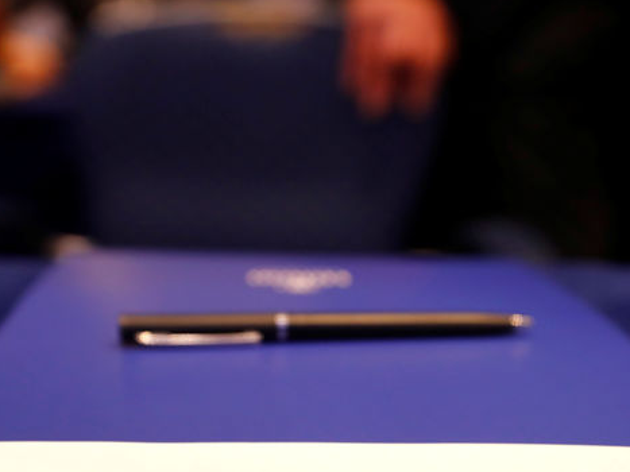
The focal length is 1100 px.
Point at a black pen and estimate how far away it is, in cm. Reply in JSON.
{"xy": [308, 328], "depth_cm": 35.9}
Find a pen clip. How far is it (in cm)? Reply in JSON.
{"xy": [196, 339], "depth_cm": 35.7}
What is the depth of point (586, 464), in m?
0.283
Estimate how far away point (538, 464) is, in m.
0.283
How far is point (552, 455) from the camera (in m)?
0.287
